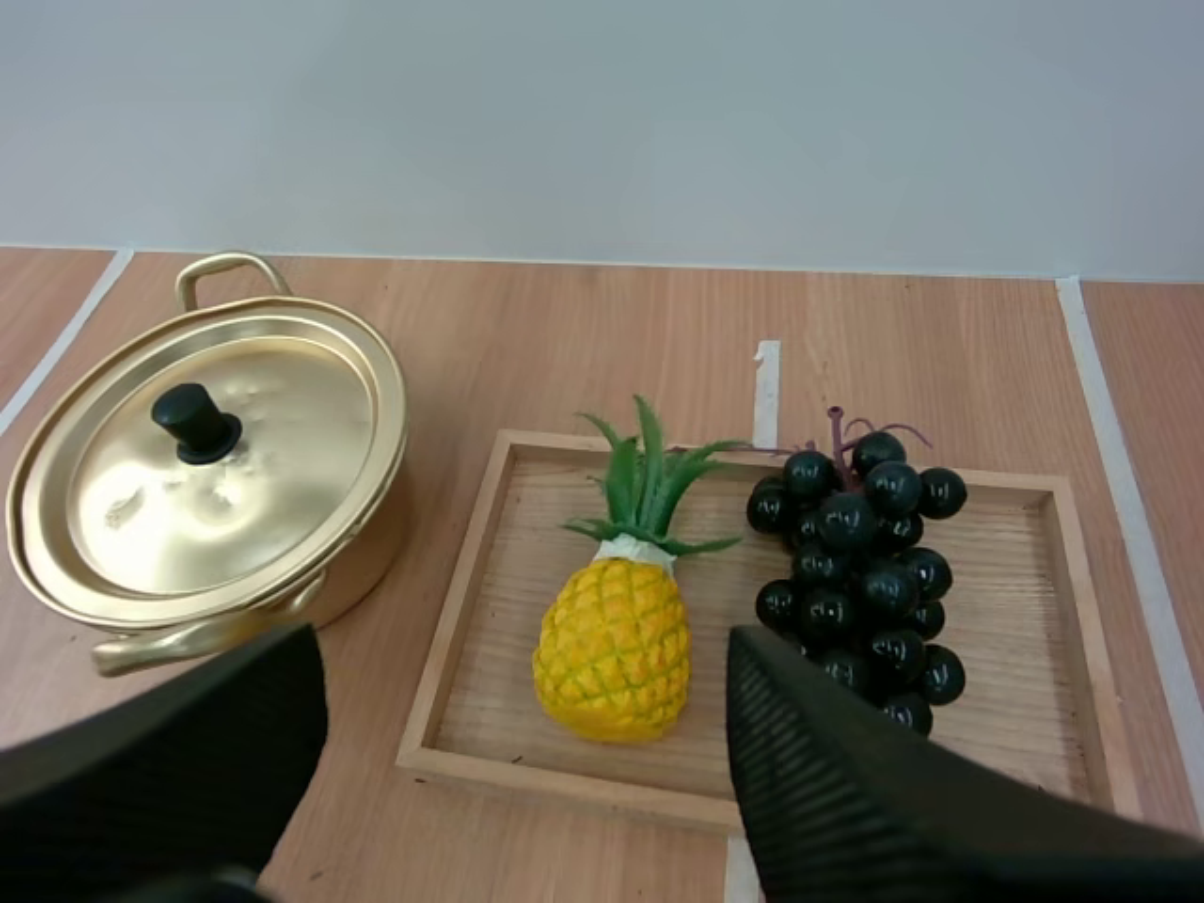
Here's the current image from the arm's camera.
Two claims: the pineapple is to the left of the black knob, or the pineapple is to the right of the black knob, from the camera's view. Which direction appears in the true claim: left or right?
right

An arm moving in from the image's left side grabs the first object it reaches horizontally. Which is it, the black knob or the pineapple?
the black knob

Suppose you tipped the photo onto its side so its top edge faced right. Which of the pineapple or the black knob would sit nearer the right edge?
the black knob

